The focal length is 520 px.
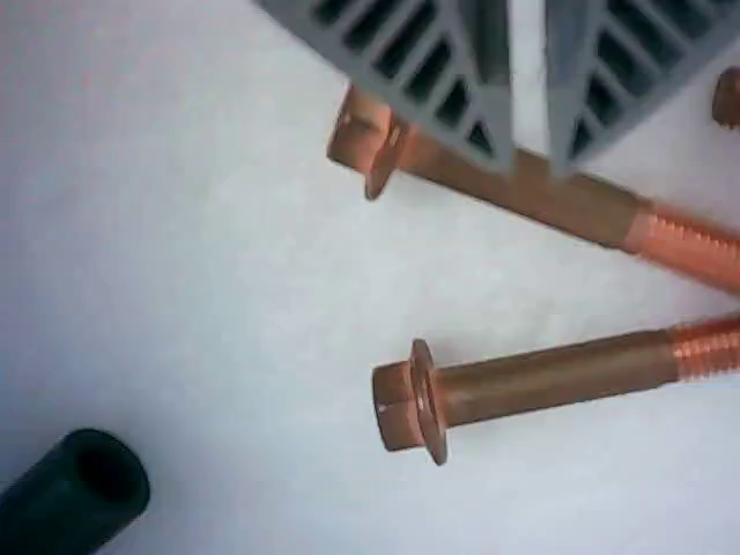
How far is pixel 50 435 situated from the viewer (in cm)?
18.2

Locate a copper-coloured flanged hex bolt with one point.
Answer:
(544,197)
